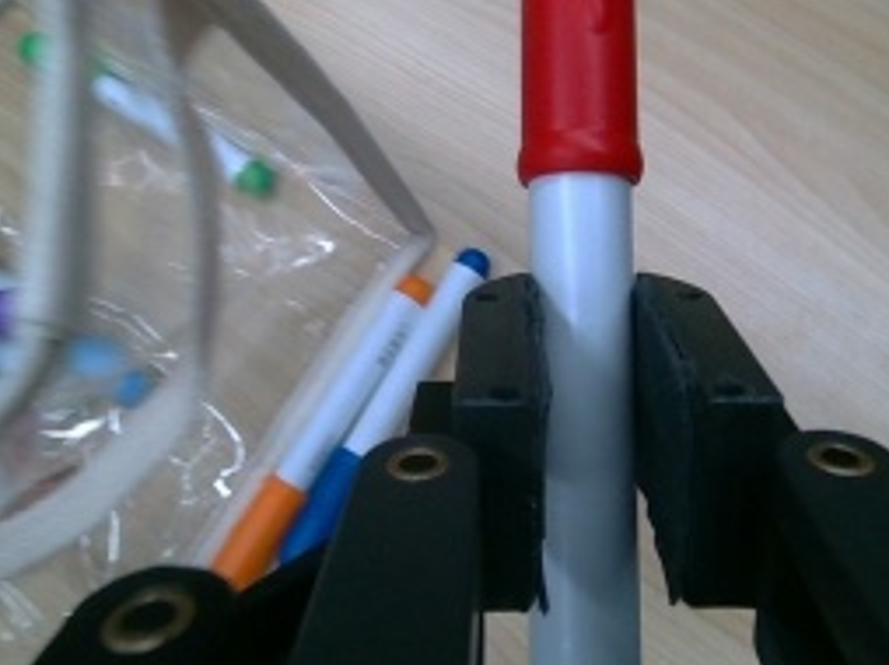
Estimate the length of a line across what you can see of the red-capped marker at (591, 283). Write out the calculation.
Real span: about 1.4 cm
Edges: (537, 283), (631, 283)
Span in the image = 631 - 537 = 94 px
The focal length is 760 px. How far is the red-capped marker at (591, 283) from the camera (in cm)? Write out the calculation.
Depth = focal length * real span / span in the image = 760 * 1.4 / 94 = 11.3 cm
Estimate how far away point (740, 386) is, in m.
0.080
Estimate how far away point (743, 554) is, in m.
0.080
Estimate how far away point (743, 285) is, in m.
0.305
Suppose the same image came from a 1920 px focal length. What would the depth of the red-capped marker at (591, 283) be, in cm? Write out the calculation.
Depth = focal length * real span / span in the image = 1920 * 1.4 / 94 = 28.6 cm
